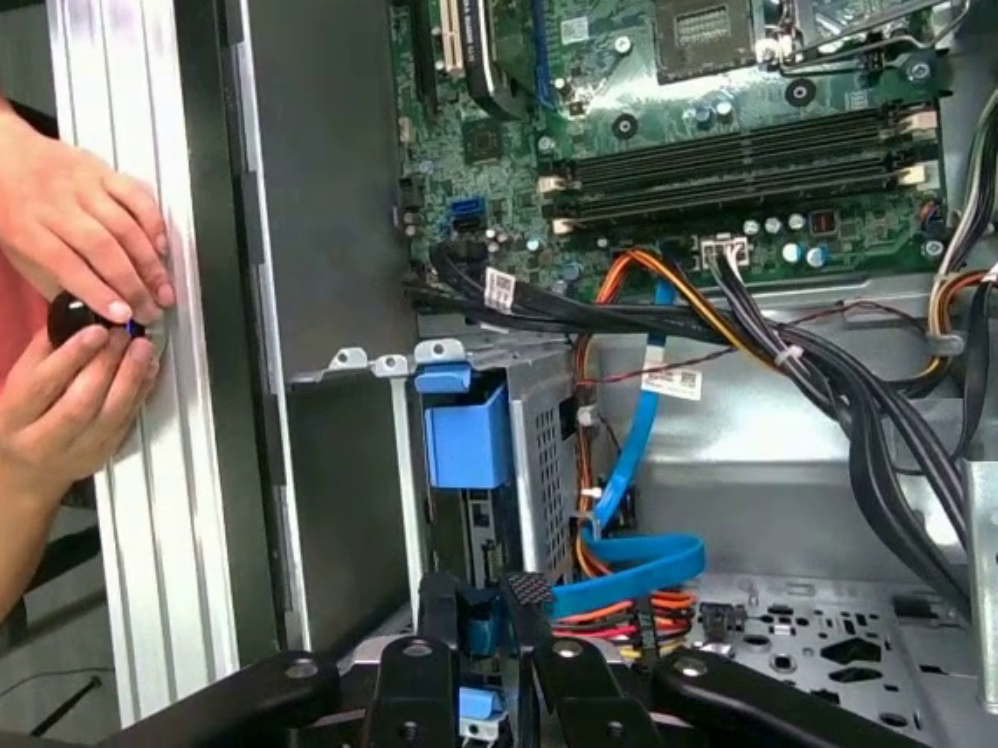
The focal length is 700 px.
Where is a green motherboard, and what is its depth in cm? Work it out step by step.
Pixel: (603, 96)
Edge pixels: (399, 103), (937, 103)
Span in the image = 937 - 399 = 538 px
Real span ~ 24.7 cm
Distance from the camera = focal length * real span / span in the image = 700 * 24.7 / 538 = 32.1 cm
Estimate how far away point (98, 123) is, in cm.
50.6
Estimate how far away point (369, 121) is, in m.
0.351
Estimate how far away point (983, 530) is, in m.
0.163
